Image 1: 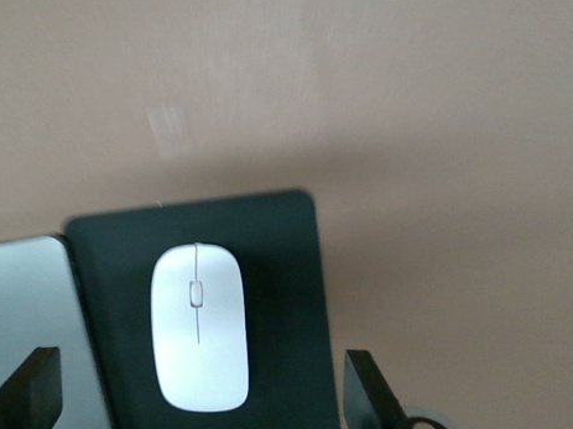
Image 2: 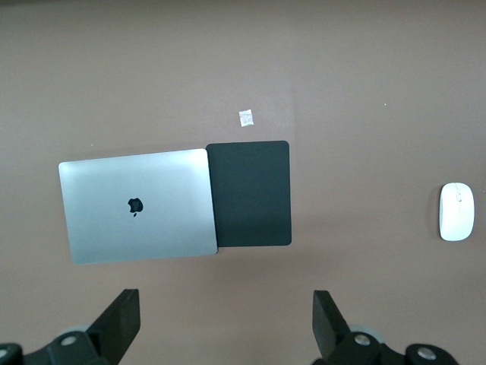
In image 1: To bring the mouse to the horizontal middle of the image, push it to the right.
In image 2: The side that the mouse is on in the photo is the right.
